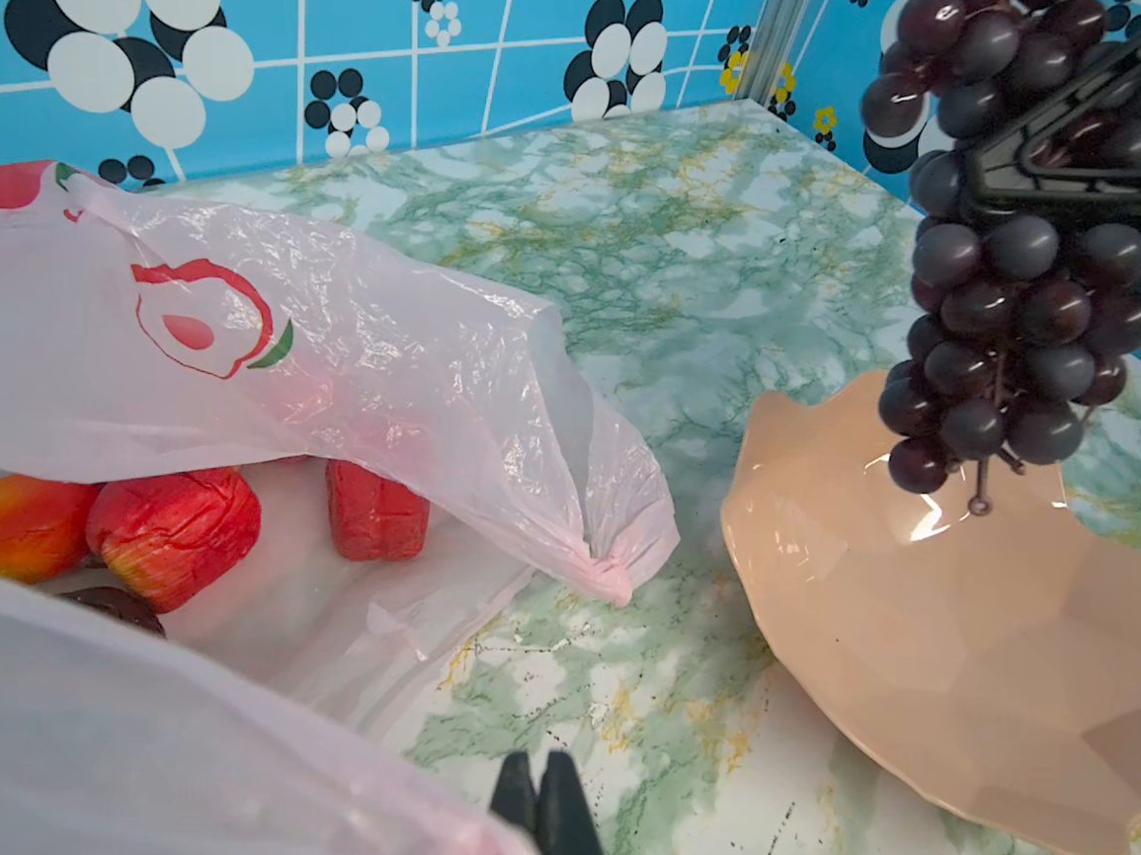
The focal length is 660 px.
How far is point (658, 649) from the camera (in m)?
0.351
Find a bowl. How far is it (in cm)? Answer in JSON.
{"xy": [982, 639], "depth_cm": 37.5}
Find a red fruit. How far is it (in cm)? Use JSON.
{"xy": [172, 528], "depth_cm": 27.6}
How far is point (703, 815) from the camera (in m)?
0.303
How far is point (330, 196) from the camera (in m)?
0.577
